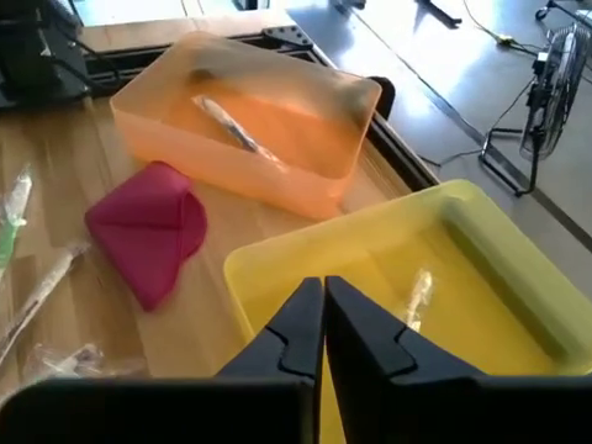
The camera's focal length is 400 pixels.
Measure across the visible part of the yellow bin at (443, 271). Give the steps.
Actual size ~ 26.9 cm
Edges: (248, 246), (579, 291)
Apparent size = sqrt((579 - 248)**2 + (291 - 246)**2) = 334 px
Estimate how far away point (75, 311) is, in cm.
32.3
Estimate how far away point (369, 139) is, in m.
0.505
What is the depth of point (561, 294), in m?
0.329
